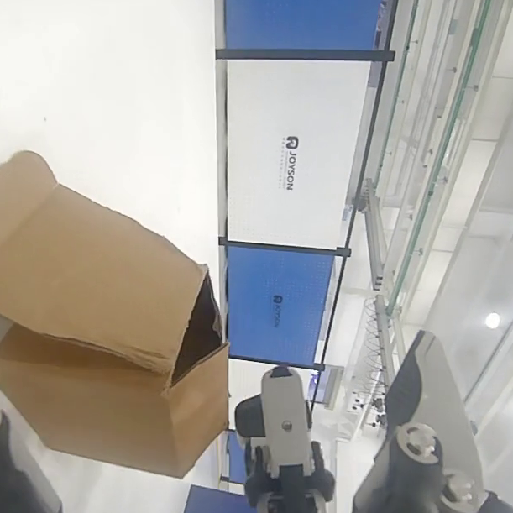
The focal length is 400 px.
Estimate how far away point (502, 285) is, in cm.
501.2
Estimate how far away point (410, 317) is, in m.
6.464
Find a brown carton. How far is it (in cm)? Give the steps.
Position in the image: (112, 356)
Endpoints: (3, 391), (176, 248)
Size in pixels = √((176 - 3)² + (391 - 248)²) = 224 px
Real size ≈ 10.1 cm
Distance from the camera = focal length × real size / size in pixels = 400 × 10.1 / 224 = 18.0 cm
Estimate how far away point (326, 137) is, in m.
2.949
